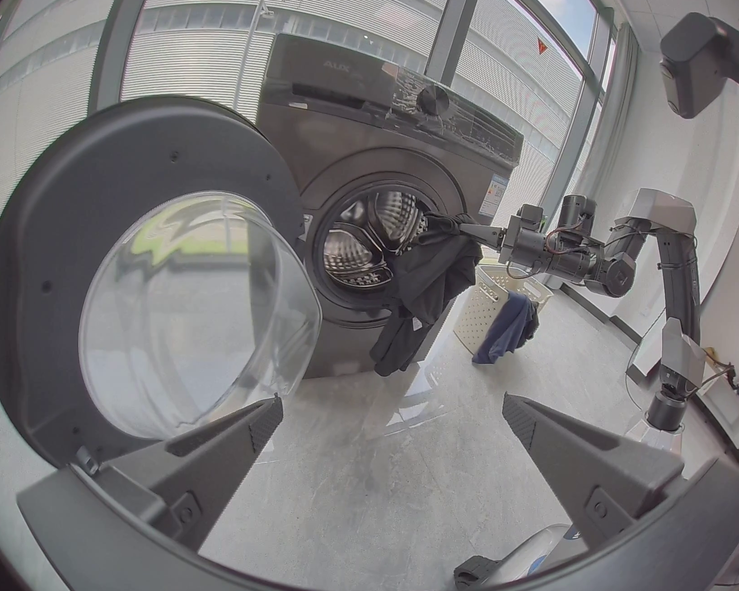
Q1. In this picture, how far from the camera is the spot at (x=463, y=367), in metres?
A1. 0.937 m

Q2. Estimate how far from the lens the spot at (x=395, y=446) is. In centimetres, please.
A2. 61.7 cm

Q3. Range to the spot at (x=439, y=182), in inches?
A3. 18.6 in

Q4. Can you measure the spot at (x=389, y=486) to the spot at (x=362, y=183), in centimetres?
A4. 72.8 cm

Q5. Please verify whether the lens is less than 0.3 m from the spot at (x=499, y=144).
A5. no

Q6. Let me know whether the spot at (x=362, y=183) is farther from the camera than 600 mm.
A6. no

